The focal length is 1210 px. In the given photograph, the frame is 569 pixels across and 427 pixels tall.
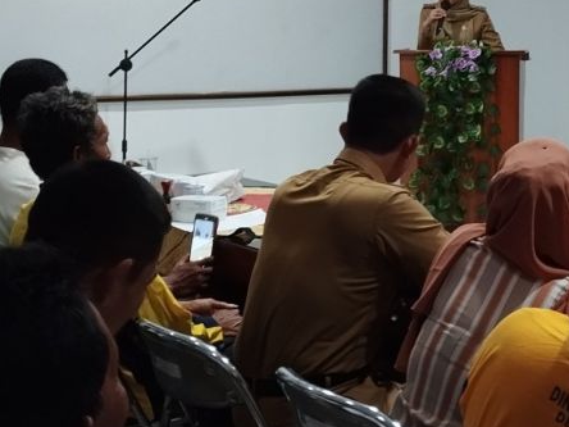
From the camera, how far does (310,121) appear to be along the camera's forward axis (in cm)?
737

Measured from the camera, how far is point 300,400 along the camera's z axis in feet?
7.07

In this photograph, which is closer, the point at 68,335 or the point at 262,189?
the point at 68,335

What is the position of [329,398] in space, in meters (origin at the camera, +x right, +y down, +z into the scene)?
(0.08, 0.30, 2.04)

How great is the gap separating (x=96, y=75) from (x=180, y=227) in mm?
3093

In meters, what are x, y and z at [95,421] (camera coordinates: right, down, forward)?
(-0.17, 0.19, 1.16)

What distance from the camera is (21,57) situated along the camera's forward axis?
6.32 m

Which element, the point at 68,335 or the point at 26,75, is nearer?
the point at 68,335

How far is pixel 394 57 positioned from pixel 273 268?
5182 mm

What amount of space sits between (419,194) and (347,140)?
354 centimetres

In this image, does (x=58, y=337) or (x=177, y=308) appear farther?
(x=177, y=308)

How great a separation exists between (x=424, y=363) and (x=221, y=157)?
4945 millimetres

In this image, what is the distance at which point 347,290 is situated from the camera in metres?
2.57

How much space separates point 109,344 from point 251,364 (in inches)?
58.1

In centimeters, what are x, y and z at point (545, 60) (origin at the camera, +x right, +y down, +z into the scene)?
(180, -105, 822)

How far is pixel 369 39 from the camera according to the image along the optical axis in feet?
24.6

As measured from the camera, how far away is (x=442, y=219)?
6163mm

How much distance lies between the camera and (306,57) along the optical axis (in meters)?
7.28

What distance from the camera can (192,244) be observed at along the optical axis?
3564mm

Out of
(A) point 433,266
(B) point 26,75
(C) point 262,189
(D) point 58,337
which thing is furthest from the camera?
(C) point 262,189

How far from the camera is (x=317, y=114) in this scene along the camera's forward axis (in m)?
7.39

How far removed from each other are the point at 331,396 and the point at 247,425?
61 cm

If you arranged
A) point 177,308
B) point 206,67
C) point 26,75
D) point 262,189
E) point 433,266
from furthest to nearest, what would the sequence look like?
point 206,67 > point 262,189 > point 26,75 > point 177,308 > point 433,266
